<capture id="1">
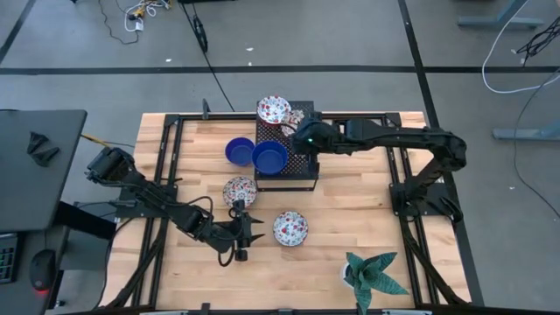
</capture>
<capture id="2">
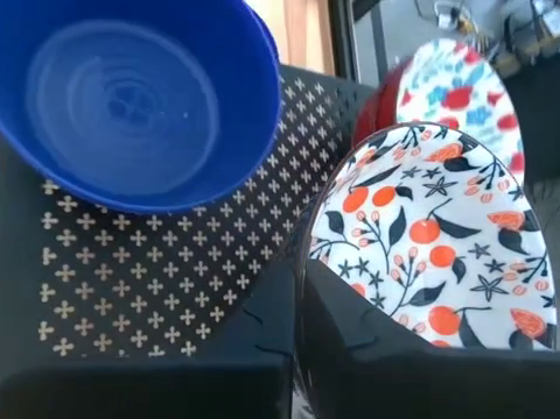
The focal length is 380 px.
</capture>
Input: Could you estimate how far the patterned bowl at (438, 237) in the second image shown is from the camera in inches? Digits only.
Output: 6.6
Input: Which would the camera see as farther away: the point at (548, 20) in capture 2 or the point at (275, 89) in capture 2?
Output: point at (548, 20) in capture 2
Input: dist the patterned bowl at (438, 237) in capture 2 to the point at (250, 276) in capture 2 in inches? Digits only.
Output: 3.9
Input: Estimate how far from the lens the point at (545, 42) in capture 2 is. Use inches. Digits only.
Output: 86.4
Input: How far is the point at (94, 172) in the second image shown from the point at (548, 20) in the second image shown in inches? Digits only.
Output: 112.4
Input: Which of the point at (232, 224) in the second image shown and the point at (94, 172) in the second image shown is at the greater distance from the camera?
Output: point at (232, 224) in the second image shown
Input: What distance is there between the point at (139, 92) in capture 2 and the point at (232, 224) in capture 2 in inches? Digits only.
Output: 3.4
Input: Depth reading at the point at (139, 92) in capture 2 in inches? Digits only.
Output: 7.5
